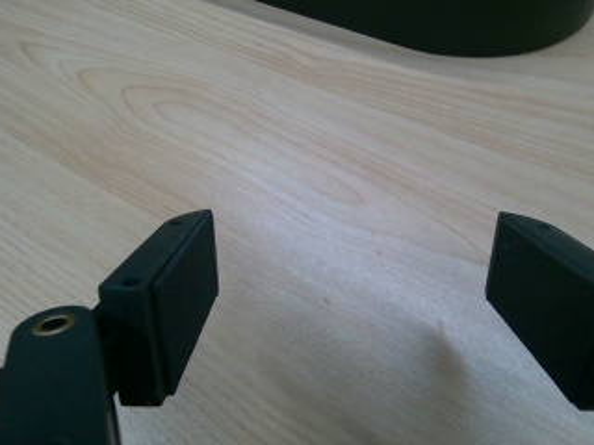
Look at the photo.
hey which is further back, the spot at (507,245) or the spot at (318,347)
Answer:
the spot at (318,347)
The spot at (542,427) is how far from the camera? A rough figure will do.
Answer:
about 10 centimeters
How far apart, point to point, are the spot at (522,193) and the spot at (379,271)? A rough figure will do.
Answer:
about 6 centimeters
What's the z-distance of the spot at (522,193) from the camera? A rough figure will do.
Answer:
about 14 centimeters
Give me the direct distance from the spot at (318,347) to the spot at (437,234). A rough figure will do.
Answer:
about 6 centimeters
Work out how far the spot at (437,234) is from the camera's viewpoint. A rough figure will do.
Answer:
about 13 centimeters
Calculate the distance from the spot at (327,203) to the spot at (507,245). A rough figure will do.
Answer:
about 7 centimeters
